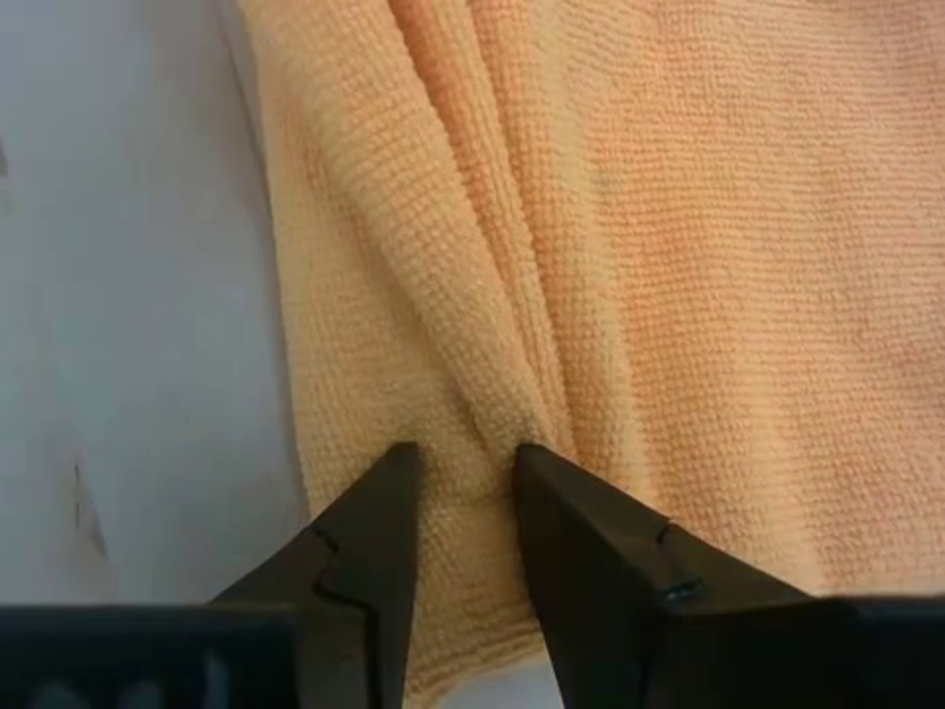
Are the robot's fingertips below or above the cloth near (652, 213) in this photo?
below
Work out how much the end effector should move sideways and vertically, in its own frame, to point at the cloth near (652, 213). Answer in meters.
right: 0.037 m, up: 0.039 m
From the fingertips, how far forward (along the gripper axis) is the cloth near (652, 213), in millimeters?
28 mm
